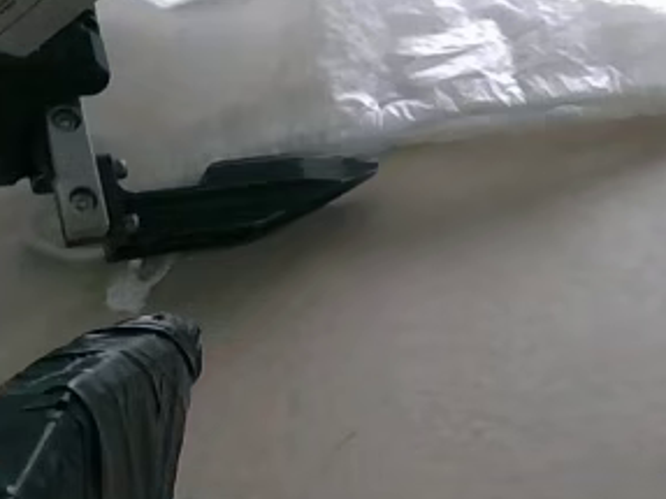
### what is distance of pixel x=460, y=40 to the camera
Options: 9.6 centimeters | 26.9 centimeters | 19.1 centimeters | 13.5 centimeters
26.9 centimeters

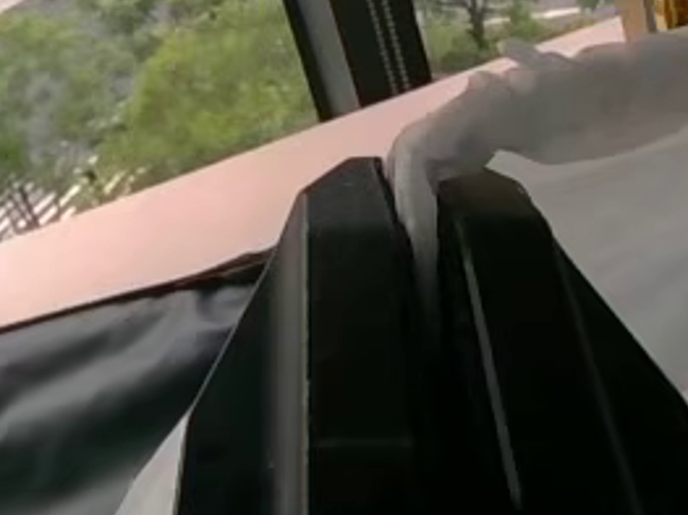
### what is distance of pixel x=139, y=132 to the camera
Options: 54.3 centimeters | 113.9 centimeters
113.9 centimeters

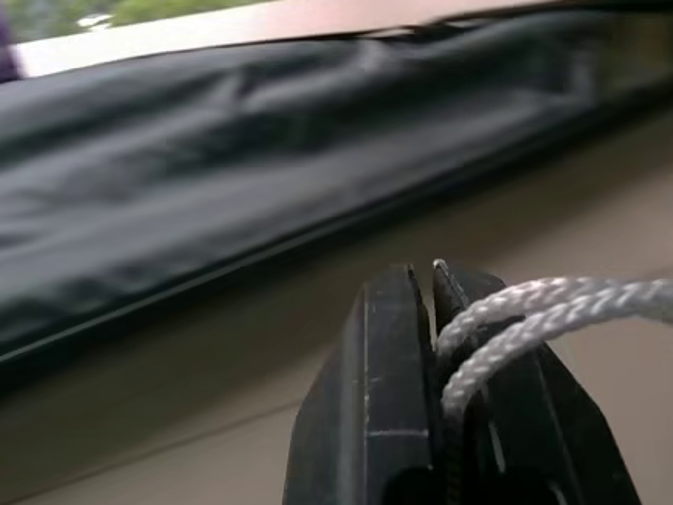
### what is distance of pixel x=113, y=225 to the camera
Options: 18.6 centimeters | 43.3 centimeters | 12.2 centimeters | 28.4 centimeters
18.6 centimeters

